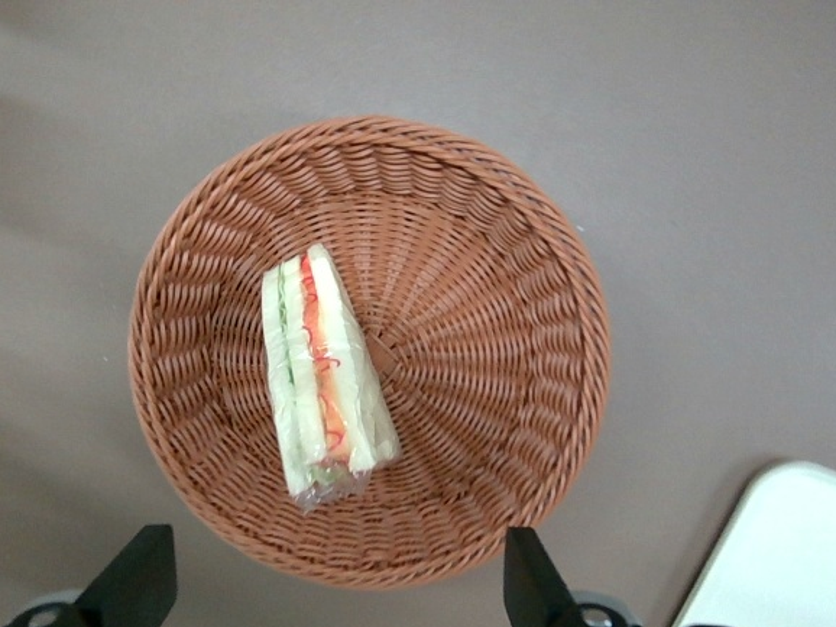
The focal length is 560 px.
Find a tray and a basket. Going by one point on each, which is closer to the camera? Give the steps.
Tray: at (788, 579), depth ≈ 41.8 cm
Basket: at (498, 362), depth ≈ 37.7 cm
Comparison: 37.7 < 41.8
Closer: basket
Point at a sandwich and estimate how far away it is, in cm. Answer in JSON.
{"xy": [321, 374], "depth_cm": 29.9}
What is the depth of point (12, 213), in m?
0.383
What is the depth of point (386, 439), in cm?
31.3
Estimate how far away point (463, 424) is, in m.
0.386
